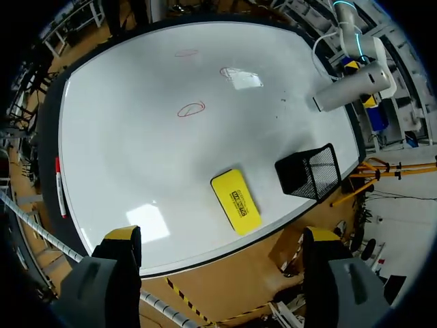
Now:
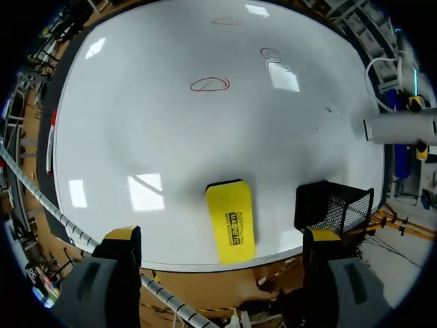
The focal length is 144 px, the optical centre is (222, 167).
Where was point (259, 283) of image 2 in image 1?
[282, 269]
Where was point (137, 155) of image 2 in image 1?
[152, 174]
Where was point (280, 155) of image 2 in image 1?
[255, 144]
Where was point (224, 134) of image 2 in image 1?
[212, 141]
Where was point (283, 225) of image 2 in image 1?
[275, 194]
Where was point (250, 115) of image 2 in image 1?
[225, 123]
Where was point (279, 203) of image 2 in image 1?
[266, 178]
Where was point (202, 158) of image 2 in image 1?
[201, 162]
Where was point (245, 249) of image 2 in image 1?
[252, 217]
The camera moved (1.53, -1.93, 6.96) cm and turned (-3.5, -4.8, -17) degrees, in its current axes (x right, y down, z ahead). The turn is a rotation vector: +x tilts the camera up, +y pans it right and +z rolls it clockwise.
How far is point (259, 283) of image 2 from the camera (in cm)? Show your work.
Same point in image 1: (282, 269)
Lens distortion: too large to triangulate
Depth ≈ 80.0 cm
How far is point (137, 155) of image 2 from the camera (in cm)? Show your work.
Same point in image 1: (152, 174)
Lens distortion: too large to triangulate
Depth ≈ 16.6 cm
